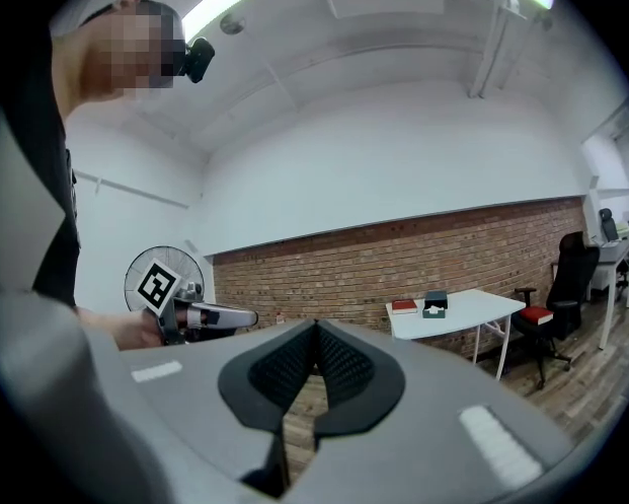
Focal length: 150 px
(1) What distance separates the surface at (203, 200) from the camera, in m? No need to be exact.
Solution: Estimated at 2.02 m.
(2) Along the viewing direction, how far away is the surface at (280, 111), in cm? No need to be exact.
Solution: Maybe 157 cm.
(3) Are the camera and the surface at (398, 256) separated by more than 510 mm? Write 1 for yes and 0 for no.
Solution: 1
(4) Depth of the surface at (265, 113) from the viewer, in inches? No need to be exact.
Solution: 62 in, roughly.
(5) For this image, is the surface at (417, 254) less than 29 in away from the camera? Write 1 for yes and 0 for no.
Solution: 0
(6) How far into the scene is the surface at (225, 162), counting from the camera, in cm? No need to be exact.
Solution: It's about 190 cm away.
